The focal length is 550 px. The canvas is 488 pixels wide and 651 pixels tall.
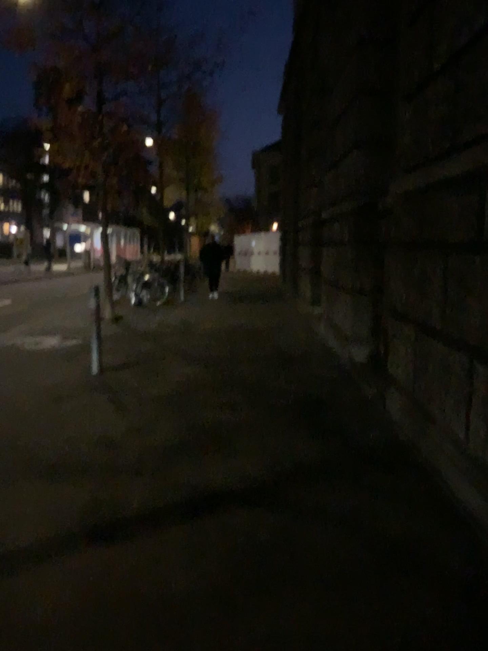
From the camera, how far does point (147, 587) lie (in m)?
2.11

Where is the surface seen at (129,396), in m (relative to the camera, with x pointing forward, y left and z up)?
(4.77, 0.99, -0.69)

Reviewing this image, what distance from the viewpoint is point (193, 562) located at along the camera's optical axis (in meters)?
2.28

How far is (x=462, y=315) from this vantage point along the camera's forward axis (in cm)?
290

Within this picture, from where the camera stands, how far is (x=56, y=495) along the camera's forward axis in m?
2.91

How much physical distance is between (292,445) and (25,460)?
5.56ft

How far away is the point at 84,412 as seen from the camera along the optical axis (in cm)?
435

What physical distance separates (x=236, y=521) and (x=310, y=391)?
7.65 ft

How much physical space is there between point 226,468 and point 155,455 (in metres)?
0.49

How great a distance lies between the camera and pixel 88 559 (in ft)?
7.54

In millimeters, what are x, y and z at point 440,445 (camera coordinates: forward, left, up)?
(3115, -1124, -723)

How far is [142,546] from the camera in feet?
7.87

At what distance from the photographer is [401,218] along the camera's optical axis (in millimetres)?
3893

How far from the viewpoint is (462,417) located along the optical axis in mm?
2863

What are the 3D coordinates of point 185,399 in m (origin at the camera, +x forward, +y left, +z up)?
(4.66, 0.49, -0.69)
